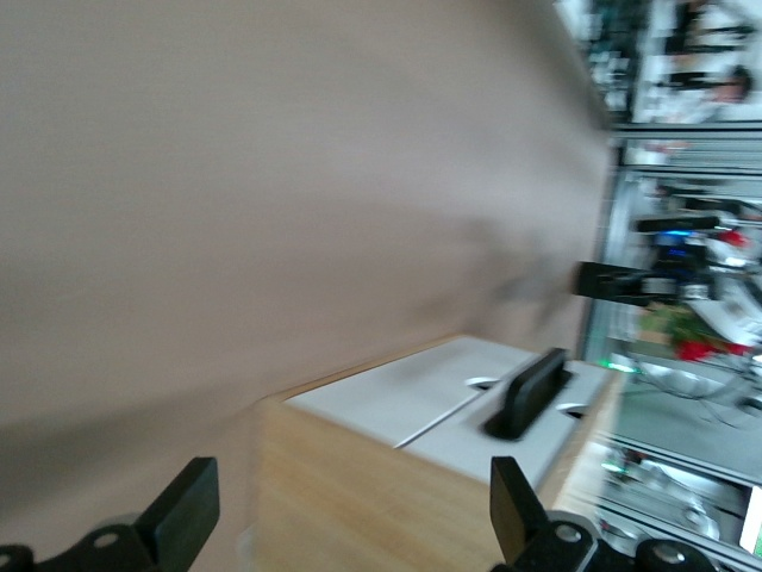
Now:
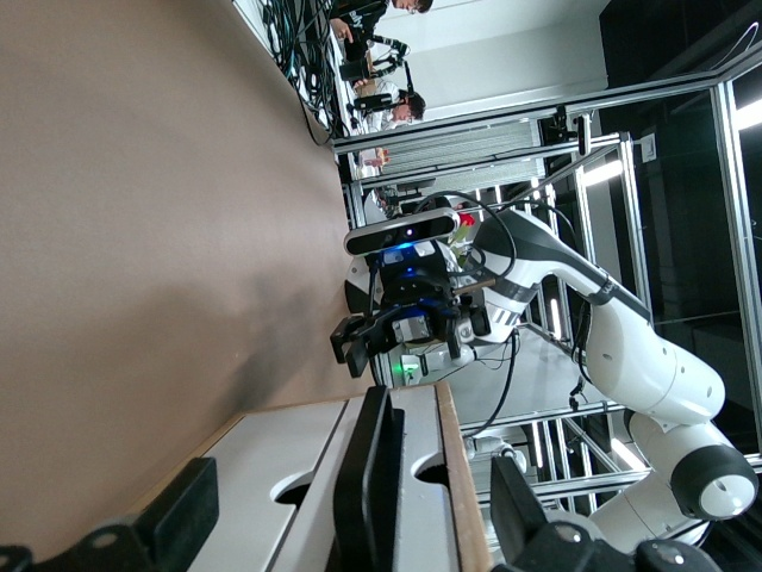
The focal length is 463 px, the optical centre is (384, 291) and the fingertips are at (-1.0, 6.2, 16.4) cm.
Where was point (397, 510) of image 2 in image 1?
[537, 417]
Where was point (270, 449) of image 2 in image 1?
[474, 360]
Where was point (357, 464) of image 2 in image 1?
[527, 374]
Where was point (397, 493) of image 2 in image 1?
[541, 411]
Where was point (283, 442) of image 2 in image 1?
[484, 360]
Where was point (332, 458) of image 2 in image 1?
[511, 376]
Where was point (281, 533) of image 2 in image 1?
[468, 399]
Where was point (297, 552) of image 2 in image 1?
[473, 410]
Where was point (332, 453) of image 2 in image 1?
[512, 375]
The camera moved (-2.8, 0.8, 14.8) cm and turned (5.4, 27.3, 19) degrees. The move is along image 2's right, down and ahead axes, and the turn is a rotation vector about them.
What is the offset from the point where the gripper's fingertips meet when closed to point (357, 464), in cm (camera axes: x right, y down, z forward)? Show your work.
In image 1: (527, 374)
Lens distortion: small
Without the rotation = (527, 374) rotated by (-5.4, -27.3, -19) degrees = (332, 401)
Shift in y = 401 - 464 = -63 px
Pixels from centre = 401 - 291 = 110 px
Depth = (focal length × move down - pixels from centre × move ahead) / shift = (463 × 0.8 - 110 × 14.8) / (-63) = (370.4 - 1628) / (-63) = -1257.6 / (-63) = 20.0 cm
Right of the camera = (x - centre x) × depth / focal length = (357 - 384) × 20.0 / 463 = -1.2 cm
Down from the camera = (y - centre y) × depth / focal length = (464 - 291) × 20.0 / 463 = 7.5 cm
Offset = (right, down, depth) - fingertips = (-1.2, 7.5, 20.0) - (-1.0, 6.2, 16.4) = (-0.2, 1.3, 3.6) cm
Between the fingers? no
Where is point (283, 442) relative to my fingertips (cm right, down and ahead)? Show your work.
In image 1: (484, 360)
Lens distortion: small
Without the rotation = (484, 360) rotated by (-5.4, -27.3, -19) degrees = (288, 405)
Shift in y = 405 - 442 = -37 px
Pixels from centre = 405 - 291 = 114 px
Depth = (focal length × move down - pixels from centre × move ahead) / shift = (463 × 0.8 - 114 × 14.8) / (-37) = (370.4 - 1687.2) / (-37) = -1316.8 / (-37) = 35.6 cm
Right of the camera = (x - centre x) × depth / focal length = (283 - 384) × 35.6 / 463 = -7.8 cm
Down from the camera = (y - centre y) × depth / focal length = (442 - 291) × 35.6 / 463 = 11.6 cm
Offset = (right, down, depth) - fingertips = (-7.8, 11.6, 35.6) - (-1.0, 6.2, 16.4) = (-6.8, 5.4, 19.2) cm
Between the fingers? no
